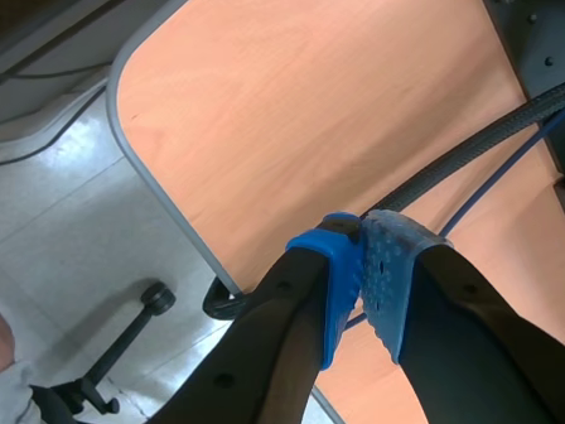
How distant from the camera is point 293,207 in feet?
1.111

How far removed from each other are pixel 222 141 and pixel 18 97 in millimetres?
466

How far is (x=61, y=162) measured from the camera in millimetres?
1063

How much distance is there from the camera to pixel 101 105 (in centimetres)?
103.0

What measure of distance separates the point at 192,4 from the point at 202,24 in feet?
0.041

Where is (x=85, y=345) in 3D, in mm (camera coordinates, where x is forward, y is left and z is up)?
(1211, 469, -319)

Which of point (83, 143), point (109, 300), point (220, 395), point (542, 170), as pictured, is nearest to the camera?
point (220, 395)

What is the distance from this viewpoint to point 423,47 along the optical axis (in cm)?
30.9

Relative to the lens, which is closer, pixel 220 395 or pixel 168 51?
pixel 220 395

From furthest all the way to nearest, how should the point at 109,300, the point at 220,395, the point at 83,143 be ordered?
the point at 109,300
the point at 83,143
the point at 220,395

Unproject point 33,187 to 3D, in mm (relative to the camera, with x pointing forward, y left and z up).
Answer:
(1078, 523, 52)

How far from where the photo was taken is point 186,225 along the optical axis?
1.121 ft

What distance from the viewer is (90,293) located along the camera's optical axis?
1167 mm

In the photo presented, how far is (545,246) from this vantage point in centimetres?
35.9

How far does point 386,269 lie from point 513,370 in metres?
0.048

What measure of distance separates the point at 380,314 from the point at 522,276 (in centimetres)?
29.4

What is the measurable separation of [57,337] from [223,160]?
41.50 inches

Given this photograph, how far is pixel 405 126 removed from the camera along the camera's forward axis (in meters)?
0.324

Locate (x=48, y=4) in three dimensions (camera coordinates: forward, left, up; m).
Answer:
(0.448, 0.204, 0.182)

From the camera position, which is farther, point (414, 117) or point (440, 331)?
point (414, 117)

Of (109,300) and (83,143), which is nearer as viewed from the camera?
(83,143)

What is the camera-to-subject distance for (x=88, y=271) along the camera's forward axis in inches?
45.22

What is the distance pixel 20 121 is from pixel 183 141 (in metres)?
0.851
